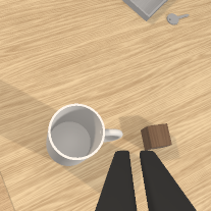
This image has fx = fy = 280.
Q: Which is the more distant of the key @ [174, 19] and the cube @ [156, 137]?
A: key
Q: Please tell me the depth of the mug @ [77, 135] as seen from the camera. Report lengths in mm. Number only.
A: 475
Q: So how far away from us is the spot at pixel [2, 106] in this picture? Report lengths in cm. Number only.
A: 46.5
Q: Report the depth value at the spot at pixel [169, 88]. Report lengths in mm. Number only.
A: 543
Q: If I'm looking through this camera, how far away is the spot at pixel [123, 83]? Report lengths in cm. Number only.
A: 52.5
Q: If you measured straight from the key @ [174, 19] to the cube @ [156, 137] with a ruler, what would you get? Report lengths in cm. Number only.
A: 27.2
